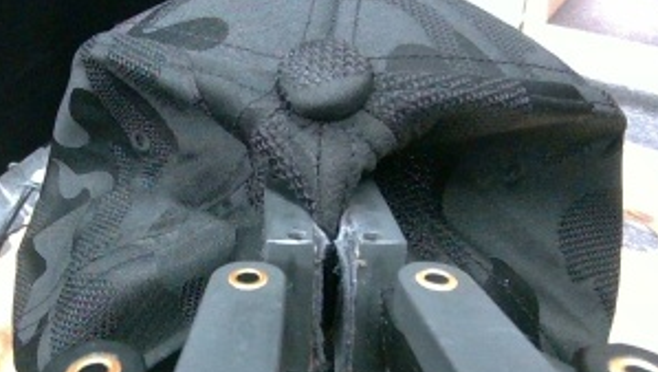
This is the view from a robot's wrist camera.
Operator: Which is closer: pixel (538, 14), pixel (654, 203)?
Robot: pixel (654, 203)
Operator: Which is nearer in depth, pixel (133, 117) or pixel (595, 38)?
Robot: pixel (133, 117)
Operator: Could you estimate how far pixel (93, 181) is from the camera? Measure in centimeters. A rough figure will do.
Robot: 14
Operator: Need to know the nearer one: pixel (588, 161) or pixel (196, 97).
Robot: pixel (196, 97)
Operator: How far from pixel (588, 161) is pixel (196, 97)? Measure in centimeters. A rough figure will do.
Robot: 11
